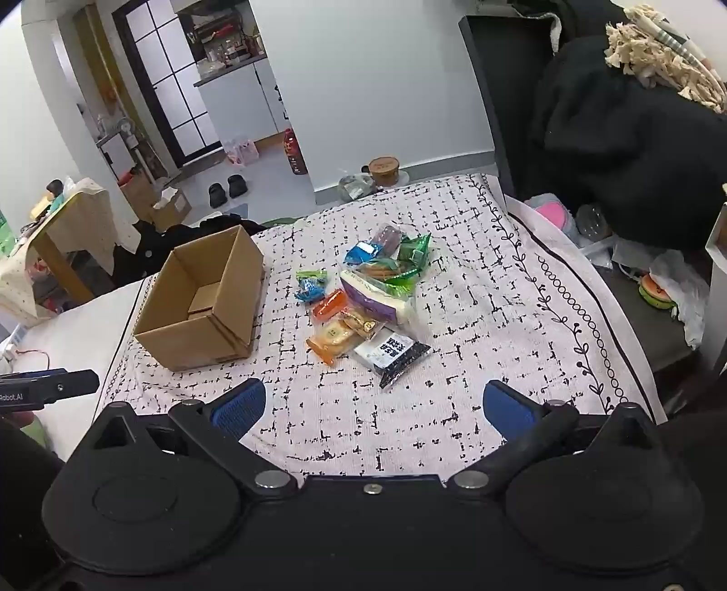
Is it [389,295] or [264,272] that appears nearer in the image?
[389,295]

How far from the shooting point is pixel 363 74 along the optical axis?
1.19 metres

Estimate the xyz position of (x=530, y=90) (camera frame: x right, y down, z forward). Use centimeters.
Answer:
(24.9, -33.1, 42.2)

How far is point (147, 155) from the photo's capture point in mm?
2466

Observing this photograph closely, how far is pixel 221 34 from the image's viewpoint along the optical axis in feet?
6.38

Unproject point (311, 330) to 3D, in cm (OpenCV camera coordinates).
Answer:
(-8.4, 4.2, 44.9)

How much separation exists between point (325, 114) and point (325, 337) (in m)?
1.25

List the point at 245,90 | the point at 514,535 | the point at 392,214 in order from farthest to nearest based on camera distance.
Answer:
1. the point at 245,90
2. the point at 392,214
3. the point at 514,535

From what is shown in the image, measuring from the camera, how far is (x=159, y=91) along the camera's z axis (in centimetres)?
223.7

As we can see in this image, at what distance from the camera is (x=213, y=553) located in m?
0.04

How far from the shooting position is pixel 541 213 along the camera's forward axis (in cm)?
42.5

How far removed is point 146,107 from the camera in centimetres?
227.2

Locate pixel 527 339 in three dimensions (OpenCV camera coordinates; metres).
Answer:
(0.164, 0.043, 0.337)

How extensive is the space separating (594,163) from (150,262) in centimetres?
172.0

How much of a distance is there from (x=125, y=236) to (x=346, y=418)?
1200 millimetres

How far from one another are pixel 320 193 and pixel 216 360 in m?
1.28

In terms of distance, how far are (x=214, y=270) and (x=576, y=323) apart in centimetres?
56.6

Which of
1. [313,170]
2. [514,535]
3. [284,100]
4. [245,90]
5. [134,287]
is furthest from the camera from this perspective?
[245,90]

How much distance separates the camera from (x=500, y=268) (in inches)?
16.37

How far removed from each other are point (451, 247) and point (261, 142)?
2459mm

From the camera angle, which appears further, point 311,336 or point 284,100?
point 284,100

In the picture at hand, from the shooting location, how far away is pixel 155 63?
6.652 ft

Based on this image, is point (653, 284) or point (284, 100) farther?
point (284, 100)
